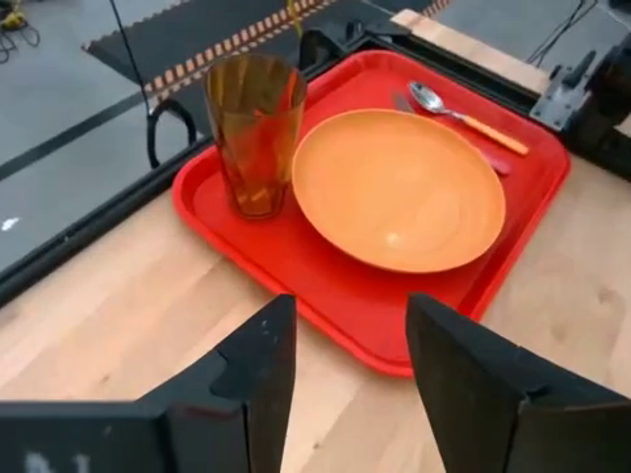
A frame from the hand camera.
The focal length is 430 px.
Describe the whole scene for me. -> A red tray sits on a light wooden table, carrying an orange plate, an amber see-through cup and some cutlery, including a spoon. Two dark gripper fingers reach in from the bottom of the view. Past the dark edge of the table there is a grey floor with a dark mat and some cables.
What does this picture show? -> It shows a robot gripper in front of a red tray set with an orange plate, an amber cup and cutlery on a wooden table.
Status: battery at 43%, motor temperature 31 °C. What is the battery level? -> The battery is at 43%.
depth from camera for pixel (242,150)
Tell me briefly. -> Around 14.9 inches.
Estimate the distance from the camera to pixel (304,404). Answer in a sentence. -> The depth is 14.4 inches.
how far away is the spoon @ (469,120) from the camera in this shot
Answer in a sentence. -> The depth is 24.1 inches.
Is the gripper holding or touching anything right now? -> No, the gripper's jaws are open and nothing is held between them.
